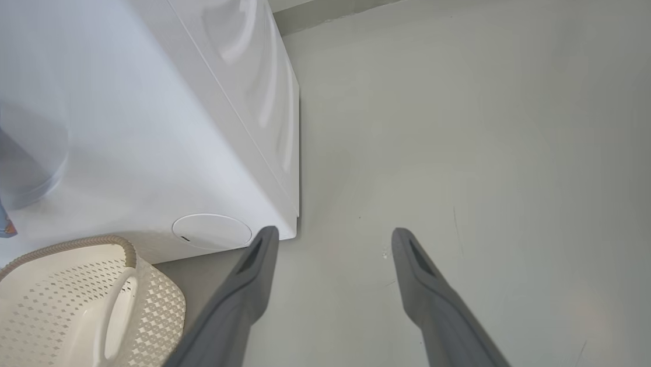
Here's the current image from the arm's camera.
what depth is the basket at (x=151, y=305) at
34.4 cm.
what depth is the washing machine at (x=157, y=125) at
24.4 cm.
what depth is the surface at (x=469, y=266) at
34.8 cm.
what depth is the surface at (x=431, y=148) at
45.9 cm.
